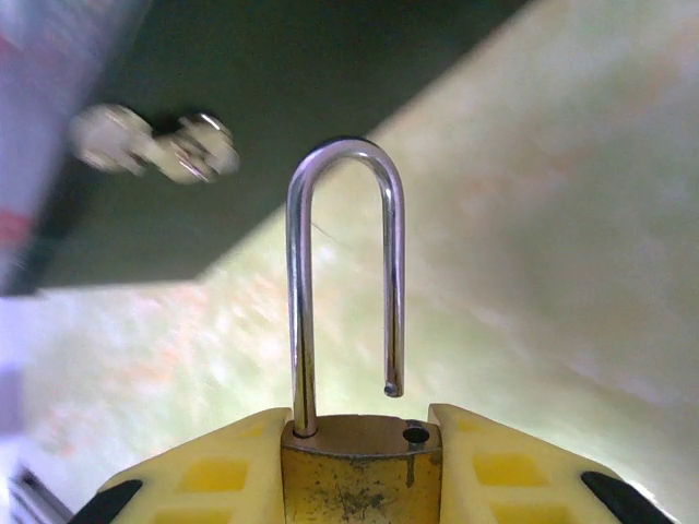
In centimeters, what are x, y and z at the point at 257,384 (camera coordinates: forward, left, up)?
(19.7, 4.4, -5.7)

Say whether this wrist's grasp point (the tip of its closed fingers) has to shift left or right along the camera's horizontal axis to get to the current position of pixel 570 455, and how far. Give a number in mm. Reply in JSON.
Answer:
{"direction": "right", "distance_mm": 33}

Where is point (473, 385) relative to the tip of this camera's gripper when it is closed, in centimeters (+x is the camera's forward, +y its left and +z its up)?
(3.2, -3.4, 0.0)

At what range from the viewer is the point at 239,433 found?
0.078 meters

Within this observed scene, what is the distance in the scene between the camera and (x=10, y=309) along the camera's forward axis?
1.803ft

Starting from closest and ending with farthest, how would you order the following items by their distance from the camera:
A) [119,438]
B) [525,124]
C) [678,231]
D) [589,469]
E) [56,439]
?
[589,469], [678,231], [525,124], [119,438], [56,439]

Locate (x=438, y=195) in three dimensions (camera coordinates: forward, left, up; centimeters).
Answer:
(13.1, -2.6, 2.1)

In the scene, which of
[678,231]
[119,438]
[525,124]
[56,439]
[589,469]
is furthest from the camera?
[56,439]

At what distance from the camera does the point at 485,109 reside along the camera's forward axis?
0.394 ft

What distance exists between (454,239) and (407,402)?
5.6 cm

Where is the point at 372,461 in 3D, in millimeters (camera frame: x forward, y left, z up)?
(69, -3, -32)

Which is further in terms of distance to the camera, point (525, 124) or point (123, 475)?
point (525, 124)

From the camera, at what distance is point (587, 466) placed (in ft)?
0.212

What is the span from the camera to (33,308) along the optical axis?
47.3cm

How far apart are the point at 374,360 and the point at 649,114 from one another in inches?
4.17

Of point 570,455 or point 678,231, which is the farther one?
point 678,231

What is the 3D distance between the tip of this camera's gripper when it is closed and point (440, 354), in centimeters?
4.8

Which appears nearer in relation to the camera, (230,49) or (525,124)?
(230,49)

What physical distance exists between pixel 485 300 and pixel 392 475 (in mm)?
66

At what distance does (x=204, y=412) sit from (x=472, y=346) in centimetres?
16.5

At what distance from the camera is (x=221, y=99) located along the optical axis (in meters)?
0.096

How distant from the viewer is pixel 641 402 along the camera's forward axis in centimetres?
9.7

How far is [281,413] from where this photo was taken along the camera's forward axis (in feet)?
0.286

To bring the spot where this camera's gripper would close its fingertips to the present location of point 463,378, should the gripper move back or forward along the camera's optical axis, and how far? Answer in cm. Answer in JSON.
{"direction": "forward", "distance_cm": 3.4}

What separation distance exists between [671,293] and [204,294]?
0.653 ft

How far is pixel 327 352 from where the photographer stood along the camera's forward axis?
0.165 meters

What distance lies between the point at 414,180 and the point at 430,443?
8.5cm
